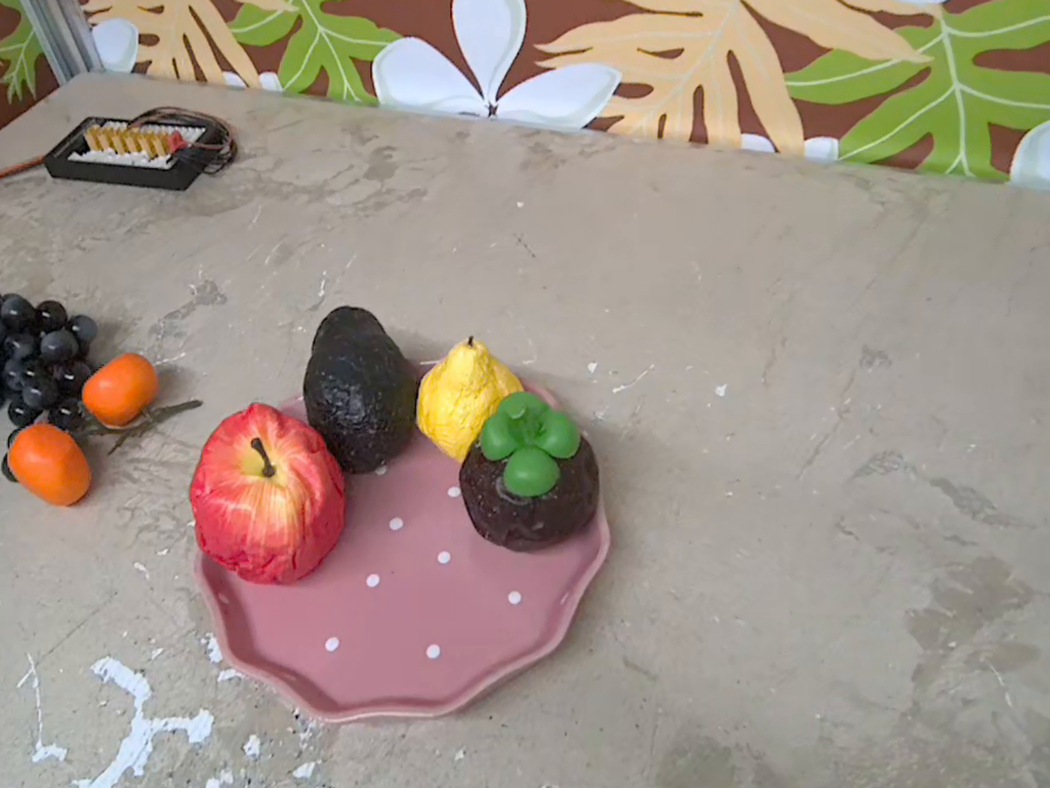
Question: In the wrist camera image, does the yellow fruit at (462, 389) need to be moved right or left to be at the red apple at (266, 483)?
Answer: Left

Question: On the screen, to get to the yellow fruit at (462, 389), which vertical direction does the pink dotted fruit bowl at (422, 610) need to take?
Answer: Up

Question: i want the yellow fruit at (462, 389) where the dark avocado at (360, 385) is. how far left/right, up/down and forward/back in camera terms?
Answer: Left by 1.9 inches; up by 0.1 inches; forward by 0.2 inches

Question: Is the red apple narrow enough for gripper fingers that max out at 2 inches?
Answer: No

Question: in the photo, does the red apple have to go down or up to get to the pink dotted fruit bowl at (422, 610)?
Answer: Down

